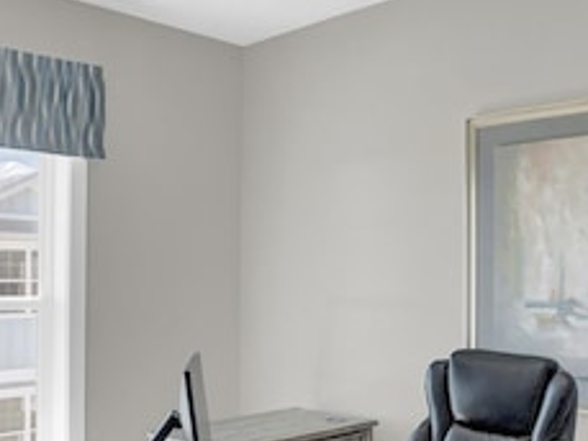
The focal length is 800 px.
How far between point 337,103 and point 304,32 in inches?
17.8

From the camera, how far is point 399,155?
11.8 feet

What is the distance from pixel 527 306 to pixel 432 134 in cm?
88

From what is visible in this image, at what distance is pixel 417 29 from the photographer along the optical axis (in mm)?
3574

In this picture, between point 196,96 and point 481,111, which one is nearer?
point 481,111

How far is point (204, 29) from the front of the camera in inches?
163

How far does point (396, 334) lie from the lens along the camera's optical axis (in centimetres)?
351

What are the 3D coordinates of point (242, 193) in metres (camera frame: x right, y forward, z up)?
(-0.27, 4.35, 0.13)

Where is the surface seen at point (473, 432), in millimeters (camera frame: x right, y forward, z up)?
(577, 2505, -682)

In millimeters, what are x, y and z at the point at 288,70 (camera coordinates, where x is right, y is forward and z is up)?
(-24, 4162, 747)

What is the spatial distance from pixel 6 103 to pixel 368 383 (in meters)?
1.98

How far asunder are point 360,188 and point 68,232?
1.35m

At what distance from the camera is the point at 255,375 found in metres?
4.20

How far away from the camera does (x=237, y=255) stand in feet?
14.2

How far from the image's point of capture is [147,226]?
12.9ft

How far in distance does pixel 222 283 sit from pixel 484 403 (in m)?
2.02

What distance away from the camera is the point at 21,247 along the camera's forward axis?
11.9 ft

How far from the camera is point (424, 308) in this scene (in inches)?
134

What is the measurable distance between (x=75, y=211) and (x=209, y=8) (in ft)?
3.69

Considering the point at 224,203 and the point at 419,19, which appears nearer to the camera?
the point at 419,19

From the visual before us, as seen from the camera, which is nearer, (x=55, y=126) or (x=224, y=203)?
(x=55, y=126)
